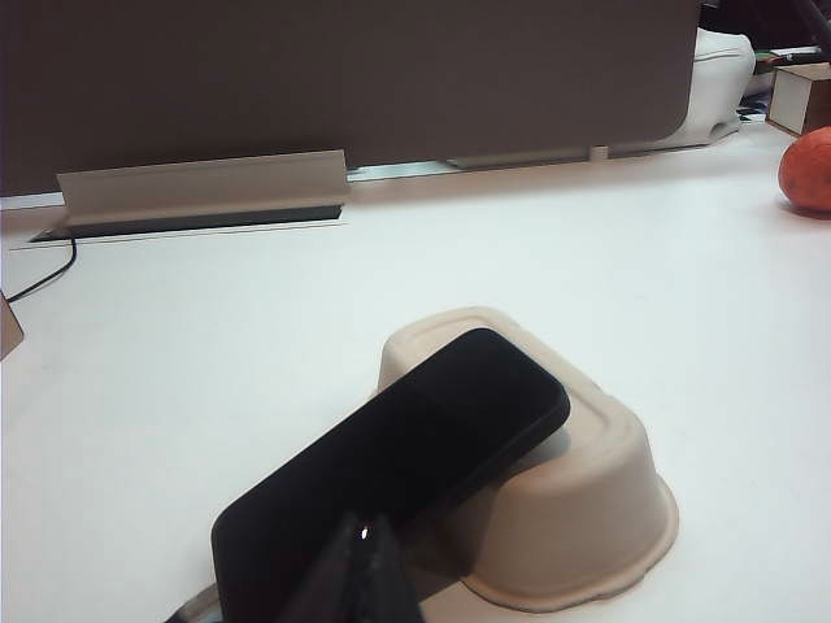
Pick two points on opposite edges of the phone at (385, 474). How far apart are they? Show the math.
Real span ~ 16.6 cm
Opposite edges: (220, 597), (536, 363)
Apparent span = sqrt((536 - 220)**2 + (597 - 363)**2) = 393 px
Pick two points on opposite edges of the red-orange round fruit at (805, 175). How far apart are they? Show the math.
Real span ~ 7.1 cm
Opposite edges: (805, 135), (805, 208)
Apparent span = 208 - 135 = 73 px
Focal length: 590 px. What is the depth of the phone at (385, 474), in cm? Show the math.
Distance = focal length * real span / apparent span = 590 * 16.6 / 393 = 24.9 cm
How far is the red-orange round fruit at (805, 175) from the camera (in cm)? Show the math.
Distance = focal length * real span / apparent span = 590 * 7.1 / 73 = 57.4 cm
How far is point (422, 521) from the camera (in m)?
0.233
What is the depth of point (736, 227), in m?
0.570
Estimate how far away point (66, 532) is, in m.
0.304
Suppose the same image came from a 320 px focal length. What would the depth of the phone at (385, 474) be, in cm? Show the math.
Distance = focal length * real span / apparent span = 320 * 16.6 / 393 = 13.5 cm
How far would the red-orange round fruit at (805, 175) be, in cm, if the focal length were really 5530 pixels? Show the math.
Distance = focal length * real span / apparent span = 5530 * 7.1 / 73 = 537.8 cm
